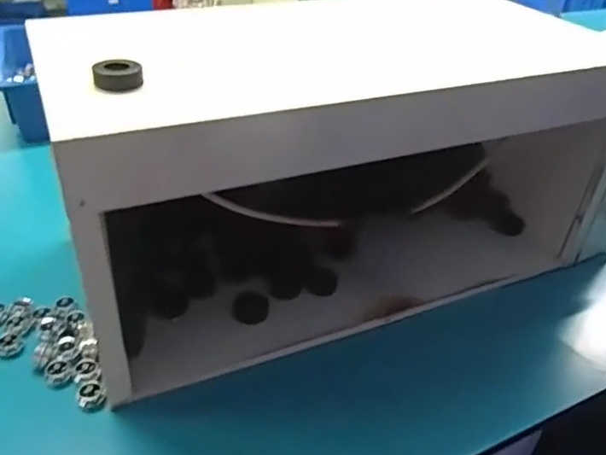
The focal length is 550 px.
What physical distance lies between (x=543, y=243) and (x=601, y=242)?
0.238 ft

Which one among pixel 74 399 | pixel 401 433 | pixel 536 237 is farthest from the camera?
pixel 536 237

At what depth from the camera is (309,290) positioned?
2.137 ft

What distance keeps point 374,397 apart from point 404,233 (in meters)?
0.282

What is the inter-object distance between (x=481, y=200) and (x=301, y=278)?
1.043 feet

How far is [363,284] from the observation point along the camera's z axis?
0.687 m

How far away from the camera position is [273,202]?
2.101 ft

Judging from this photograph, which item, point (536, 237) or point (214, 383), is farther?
point (536, 237)

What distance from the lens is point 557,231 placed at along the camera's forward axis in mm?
731

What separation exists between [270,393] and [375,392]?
0.111m

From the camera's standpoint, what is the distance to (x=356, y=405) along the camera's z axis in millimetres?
581

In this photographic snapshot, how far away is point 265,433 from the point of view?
1.874 ft

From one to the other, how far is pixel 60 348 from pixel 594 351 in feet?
2.389

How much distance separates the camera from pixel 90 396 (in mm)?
509

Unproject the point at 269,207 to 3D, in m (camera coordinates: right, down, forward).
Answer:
(-0.040, -0.023, 0.641)

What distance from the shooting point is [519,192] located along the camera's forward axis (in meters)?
0.786

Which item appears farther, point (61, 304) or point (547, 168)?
point (547, 168)

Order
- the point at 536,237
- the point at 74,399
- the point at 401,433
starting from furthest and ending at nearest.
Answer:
the point at 536,237 → the point at 401,433 → the point at 74,399

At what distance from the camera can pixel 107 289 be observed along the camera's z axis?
430mm

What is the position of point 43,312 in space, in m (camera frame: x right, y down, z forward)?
(-0.280, 0.092, 0.583)

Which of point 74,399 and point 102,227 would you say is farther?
point 74,399

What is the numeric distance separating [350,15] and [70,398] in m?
0.504

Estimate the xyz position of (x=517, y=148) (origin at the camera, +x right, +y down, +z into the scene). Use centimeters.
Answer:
(30.1, -11.2, 78.3)
